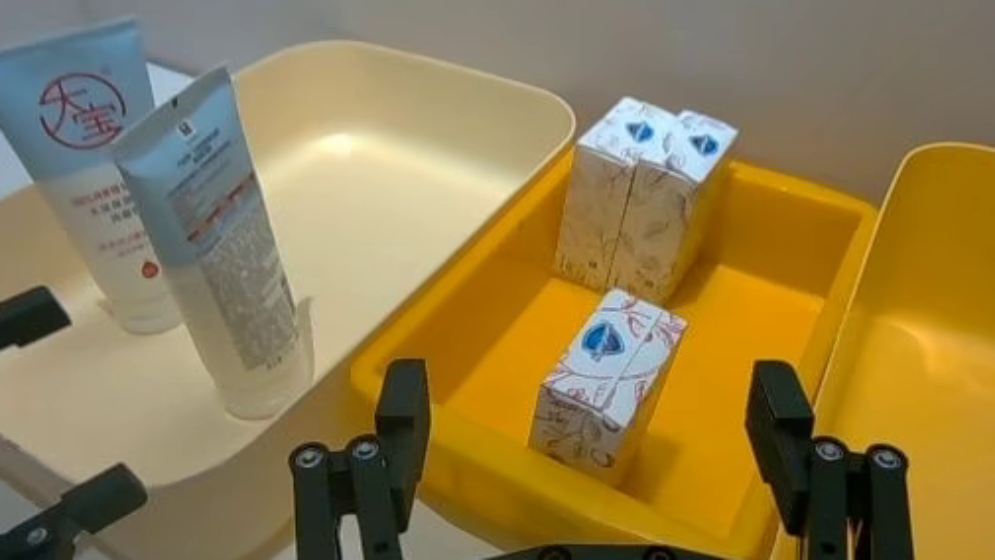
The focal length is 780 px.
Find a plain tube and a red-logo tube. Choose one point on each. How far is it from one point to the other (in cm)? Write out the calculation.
Plain tube: pixel (215, 241), depth ≈ 33.6 cm
Red-logo tube: pixel (95, 160), depth ≈ 38.8 cm
Difference across the image ≈ 9.3 cm
Depth difference = 38.8 − 33.6 = 5.2 cm
Total distance = √(difference across the image² + depth difference²) = √(9.3² + 5.2²) = 10.7 cm
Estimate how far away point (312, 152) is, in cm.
59.2
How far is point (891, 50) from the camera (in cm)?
38.8
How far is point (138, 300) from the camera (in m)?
0.432
